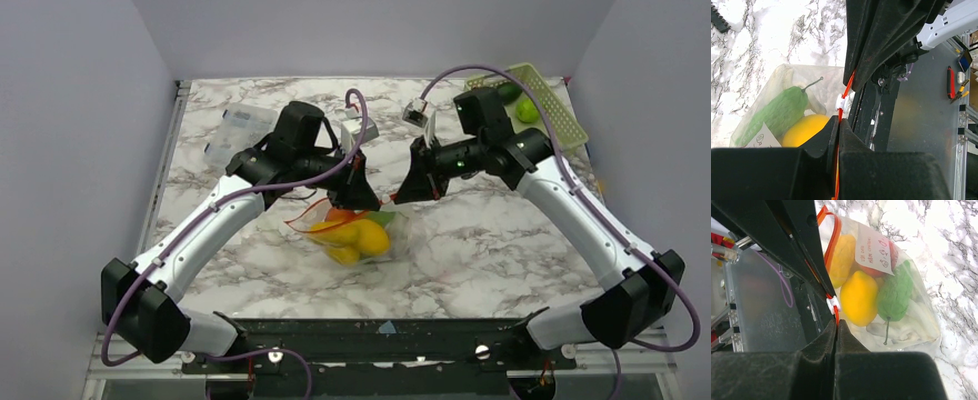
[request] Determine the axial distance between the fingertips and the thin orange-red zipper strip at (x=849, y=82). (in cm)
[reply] roughly 1.7 centimetres
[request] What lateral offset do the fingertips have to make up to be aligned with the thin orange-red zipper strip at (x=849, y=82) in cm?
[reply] 1.0 centimetres to the right
